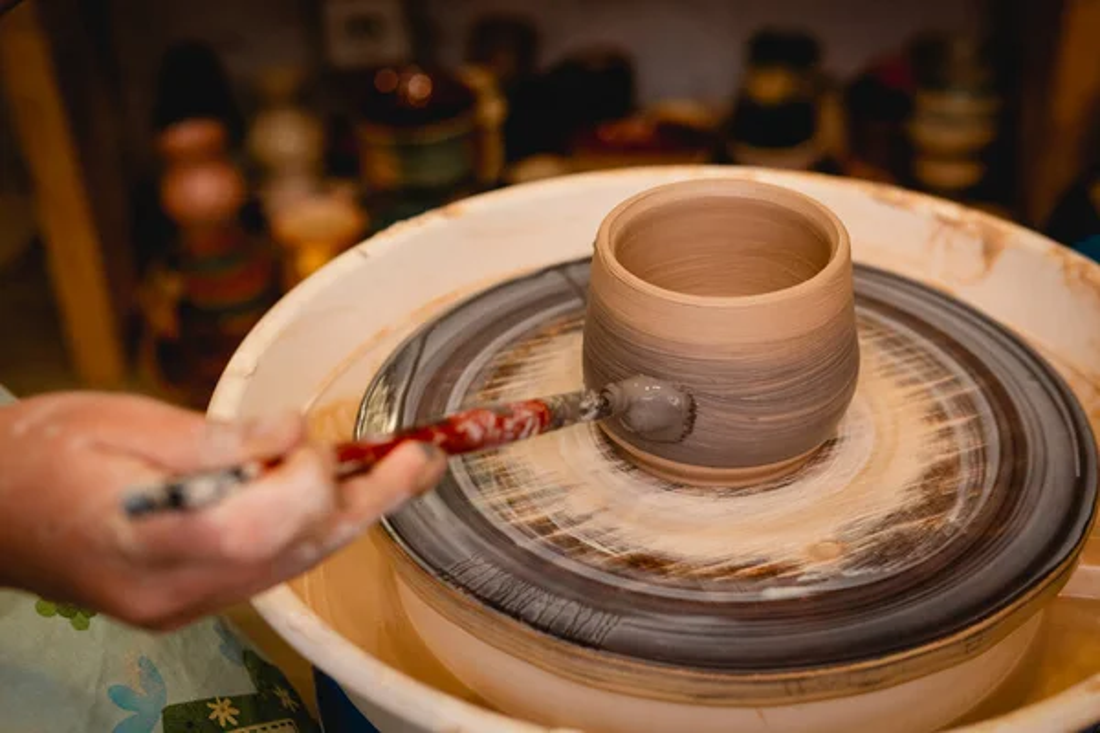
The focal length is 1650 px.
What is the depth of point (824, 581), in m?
0.57
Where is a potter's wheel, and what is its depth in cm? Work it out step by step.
Pixel: (765, 552)
Edges: (358, 431), (1089, 497)
Apparent size = sqrt((1089 - 358)^2 + (497 - 431)^2) = 734 px
Real size: about 27.0 cm
Depth = focal length * real size / apparent size = 1650 * 27.0 / 734 = 60.7 cm
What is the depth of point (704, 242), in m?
0.67
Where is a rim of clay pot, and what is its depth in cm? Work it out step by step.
Pixel: (732, 193)
Edges: (596, 233), (849, 237)
Apparent size = sqrt((849 - 596)^2 + (237 - 233)^2) = 253 px
Real size: about 9.7 cm
Depth = focal length * real size / apparent size = 1650 * 9.7 / 253 = 63.3 cm
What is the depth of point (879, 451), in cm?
63.5
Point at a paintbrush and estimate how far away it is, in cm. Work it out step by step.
Pixel: (453, 438)
Edges: (123, 504), (684, 394)
Apparent size = sqrt((684 - 123)^2 + (504 - 394)^2) = 572 px
Real size: about 19.3 cm
Depth = focal length * real size / apparent size = 1650 * 19.3 / 572 = 55.7 cm
